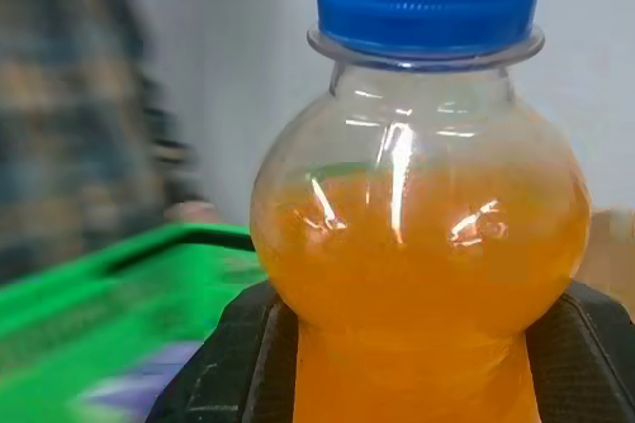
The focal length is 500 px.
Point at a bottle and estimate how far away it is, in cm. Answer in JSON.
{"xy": [421, 205], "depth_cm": 6.9}
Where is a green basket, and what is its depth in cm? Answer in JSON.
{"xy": [41, 338], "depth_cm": 39.0}
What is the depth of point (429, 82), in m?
0.067
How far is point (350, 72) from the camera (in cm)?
7.1
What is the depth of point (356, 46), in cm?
6.6
